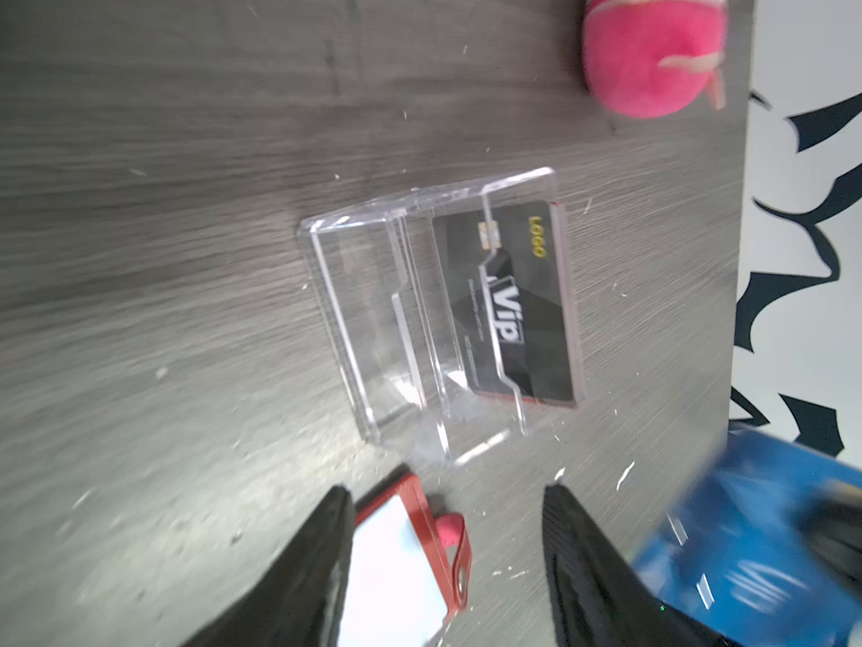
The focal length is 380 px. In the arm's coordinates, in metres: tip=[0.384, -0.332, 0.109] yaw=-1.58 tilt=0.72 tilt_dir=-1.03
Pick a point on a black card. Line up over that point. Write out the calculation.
Black card: pixel (511, 306)
Spot straight below the gripper: (311, 400)
Error right in the image ≈ 0.068 m
Error up in the image ≈ 0.040 m
Image right, in the arm's axes = (cos(yaw), sin(yaw)) = (cos(-1.58), sin(-1.58)) = (-0.009, -1.000)
Image up, in the arm's axes = (-sin(yaw), cos(yaw)) = (1.000, -0.009)
Move = error right × image right + error up × image up = 0.068 × (-0.009, -1.000) + 0.040 × (1.000, -0.009) = (0.039, -0.068) m
Goal = tip + move = (0.384, -0.332) + (0.039, -0.068) = (0.423, -0.400) m
Length of the move = √(0.039² + (-0.068)²) = 0.078 m
Lined up already (within 0.02 m)? 0.078 ≥ 0.02, so no
